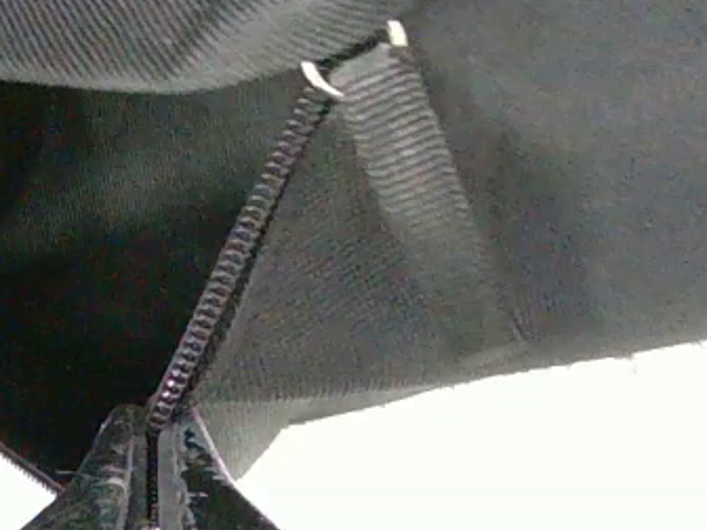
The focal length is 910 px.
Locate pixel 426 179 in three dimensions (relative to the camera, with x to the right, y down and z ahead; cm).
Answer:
(1.0, -1.3, 14.2)

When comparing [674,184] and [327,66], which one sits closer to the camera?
[327,66]

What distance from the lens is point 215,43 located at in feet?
0.403

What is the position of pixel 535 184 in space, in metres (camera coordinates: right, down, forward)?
(0.030, -0.013, 0.165)

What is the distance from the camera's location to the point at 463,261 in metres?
0.153

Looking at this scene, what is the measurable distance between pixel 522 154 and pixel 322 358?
4.7cm

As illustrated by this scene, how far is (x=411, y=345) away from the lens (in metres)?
0.160

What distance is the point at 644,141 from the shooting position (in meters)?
0.169

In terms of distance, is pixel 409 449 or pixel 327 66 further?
pixel 409 449

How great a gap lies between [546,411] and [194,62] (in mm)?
183

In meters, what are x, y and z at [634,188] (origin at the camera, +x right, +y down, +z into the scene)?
(0.047, -0.013, 0.172)

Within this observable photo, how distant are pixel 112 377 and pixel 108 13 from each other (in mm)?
100

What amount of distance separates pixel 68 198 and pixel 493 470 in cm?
15.2

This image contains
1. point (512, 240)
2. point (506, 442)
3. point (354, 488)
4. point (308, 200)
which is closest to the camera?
point (308, 200)

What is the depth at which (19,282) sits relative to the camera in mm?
203

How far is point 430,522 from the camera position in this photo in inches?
11.31

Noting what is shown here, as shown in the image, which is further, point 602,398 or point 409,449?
point 409,449

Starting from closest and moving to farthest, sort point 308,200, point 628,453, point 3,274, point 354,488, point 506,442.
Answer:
point 308,200 < point 3,274 < point 628,453 < point 506,442 < point 354,488

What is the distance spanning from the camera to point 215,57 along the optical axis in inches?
4.85

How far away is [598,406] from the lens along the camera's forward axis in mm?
266

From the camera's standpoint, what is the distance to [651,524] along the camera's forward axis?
0.821 ft

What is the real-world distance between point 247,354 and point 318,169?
3.2cm

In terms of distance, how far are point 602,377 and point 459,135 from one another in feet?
0.447
